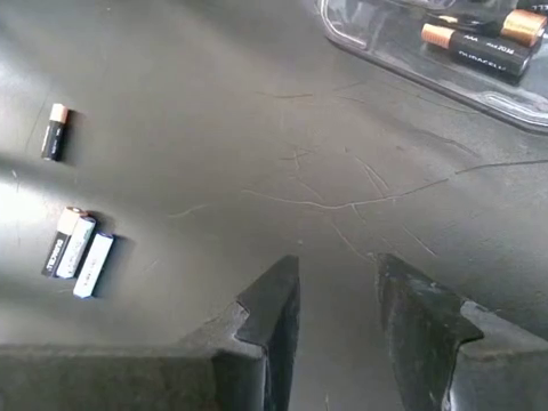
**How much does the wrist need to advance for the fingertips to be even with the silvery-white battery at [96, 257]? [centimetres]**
about 11.3 centimeters

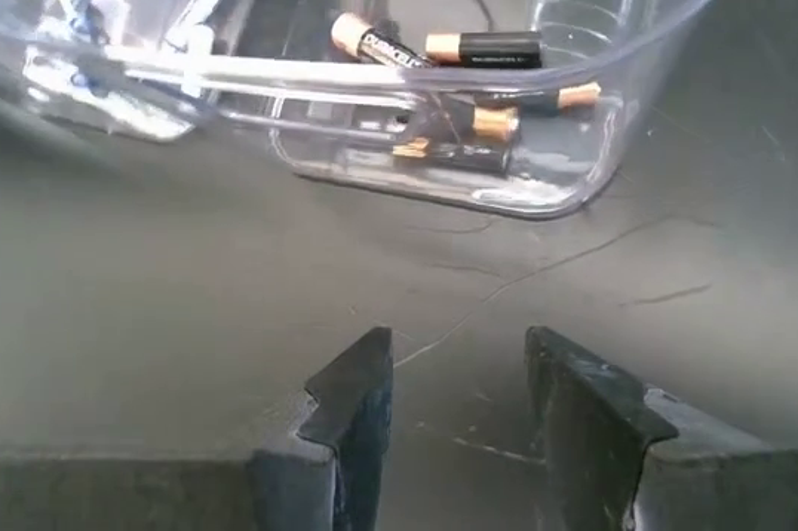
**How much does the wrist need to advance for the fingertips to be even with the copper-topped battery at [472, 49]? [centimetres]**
about 11.2 centimeters

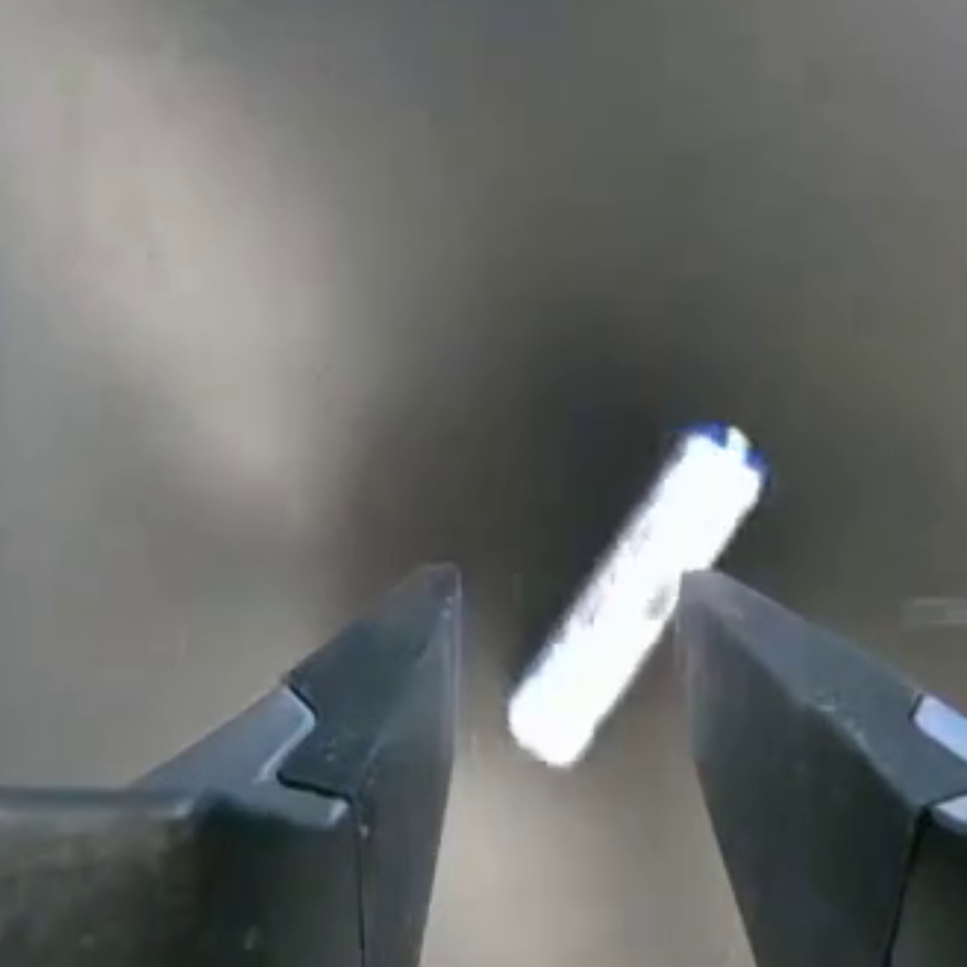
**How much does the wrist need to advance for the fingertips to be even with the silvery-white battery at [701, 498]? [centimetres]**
about 0.6 centimeters

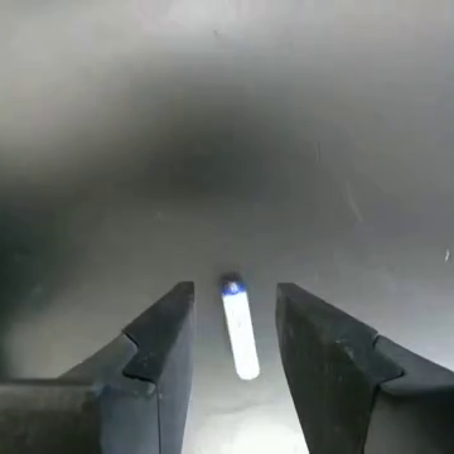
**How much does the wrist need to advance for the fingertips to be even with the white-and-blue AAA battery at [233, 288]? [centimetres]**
about 5.3 centimeters

